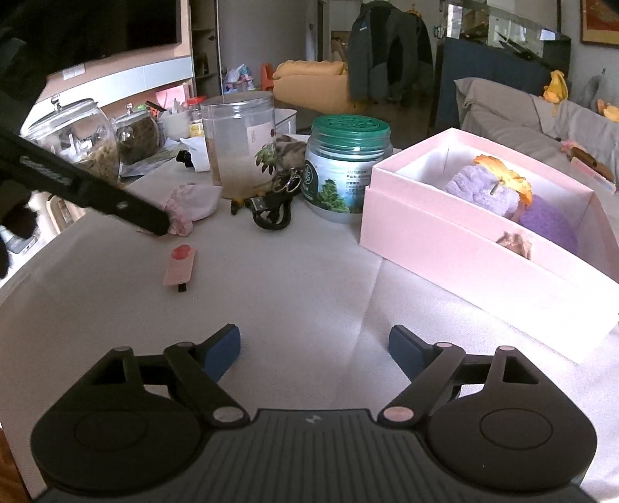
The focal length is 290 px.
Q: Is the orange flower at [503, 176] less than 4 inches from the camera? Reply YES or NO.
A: NO
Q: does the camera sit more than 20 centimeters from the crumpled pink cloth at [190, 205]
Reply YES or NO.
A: YES
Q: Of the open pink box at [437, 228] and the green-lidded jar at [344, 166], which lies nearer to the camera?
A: open pink box
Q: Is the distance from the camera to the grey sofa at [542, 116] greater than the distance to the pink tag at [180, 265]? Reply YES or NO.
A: YES
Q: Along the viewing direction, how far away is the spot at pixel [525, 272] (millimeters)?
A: 140
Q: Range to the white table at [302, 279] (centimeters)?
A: 20.1
